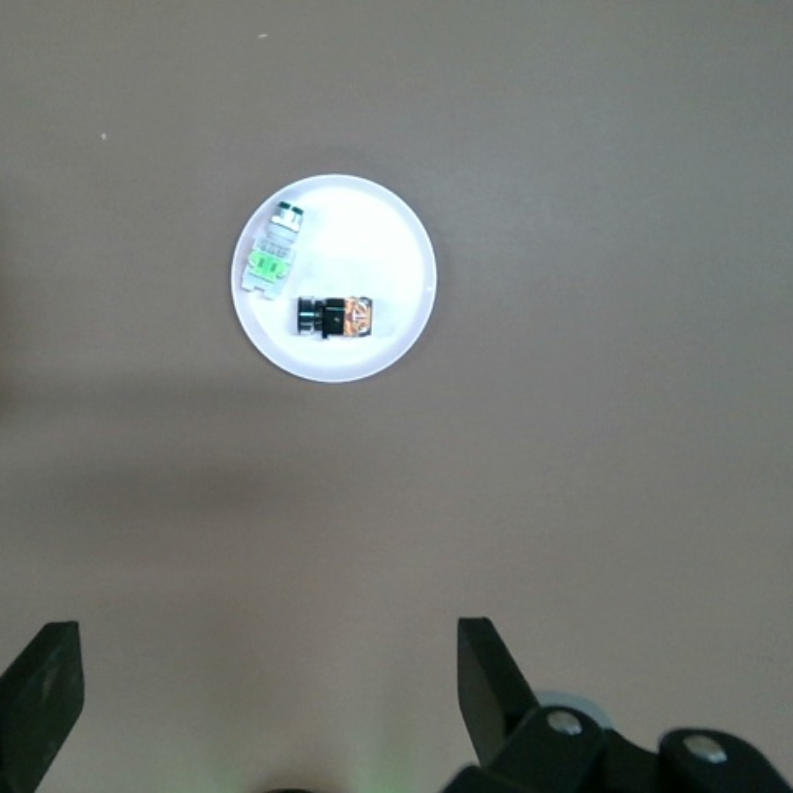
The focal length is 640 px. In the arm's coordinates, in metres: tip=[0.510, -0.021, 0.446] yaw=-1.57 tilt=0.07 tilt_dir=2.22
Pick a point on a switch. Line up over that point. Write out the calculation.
Switch: at (337, 318)
Going straight down, the gripper lands at: (320, 388)
Offset right in the image ≈ 0.018 m
Offset up in the image ≈ 0.066 m
Image right, in the arm's axes = (cos(yaw), sin(yaw)) = (cos(-1.57), sin(-1.57)) = (0.001, -1.000)
Image up, in the arm's axes = (-sin(yaw), cos(yaw)) = (1.000, 0.001)
Move = offset right × image right + offset up × image up = 0.018 × (0.001, -1.000) + 0.066 × (1.000, 0.001) = (0.066, -0.018) m
Target = tip + move = (0.510, -0.021) + (0.066, -0.018) = (0.576, -0.039) m
Distance to move = √(0.066² + (-0.018)²) = 0.068 m
Lined up already (within 0.02 m)? 0.068 ≥ 0.02, so no
